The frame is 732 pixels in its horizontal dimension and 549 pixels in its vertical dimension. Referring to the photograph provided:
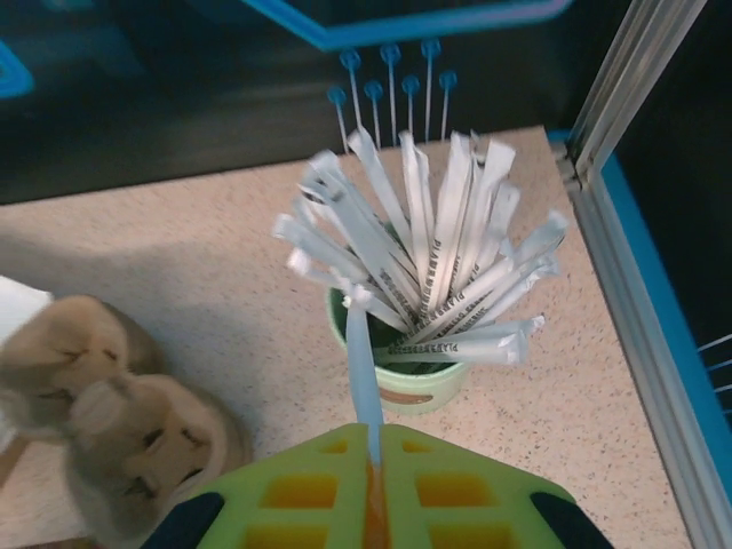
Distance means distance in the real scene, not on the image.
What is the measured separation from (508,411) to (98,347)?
1.191 feet

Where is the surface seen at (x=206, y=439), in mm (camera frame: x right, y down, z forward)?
(-118, 118, 326)

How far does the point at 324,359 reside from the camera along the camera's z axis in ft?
1.381

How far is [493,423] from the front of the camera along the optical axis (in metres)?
0.386

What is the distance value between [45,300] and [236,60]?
0.915ft

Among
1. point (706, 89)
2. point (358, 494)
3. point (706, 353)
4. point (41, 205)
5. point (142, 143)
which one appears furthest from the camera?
point (41, 205)

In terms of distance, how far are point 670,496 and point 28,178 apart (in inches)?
27.51

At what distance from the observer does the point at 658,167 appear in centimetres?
42.3

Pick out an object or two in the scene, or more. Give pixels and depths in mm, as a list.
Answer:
- green cup [422,383]: 265 mm
- frame post [635,80]: 413 mm

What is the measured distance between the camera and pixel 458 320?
264mm

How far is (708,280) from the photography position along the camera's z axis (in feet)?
1.244

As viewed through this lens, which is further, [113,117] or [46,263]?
[46,263]

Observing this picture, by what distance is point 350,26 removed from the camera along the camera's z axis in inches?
14.83

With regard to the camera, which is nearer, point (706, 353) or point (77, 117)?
point (706, 353)

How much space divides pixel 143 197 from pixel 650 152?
0.543m

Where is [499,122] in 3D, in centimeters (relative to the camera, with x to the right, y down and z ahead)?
(14.6, -17.4, 49.6)

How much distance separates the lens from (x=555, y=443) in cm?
37.5

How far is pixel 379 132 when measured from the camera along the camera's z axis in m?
0.493
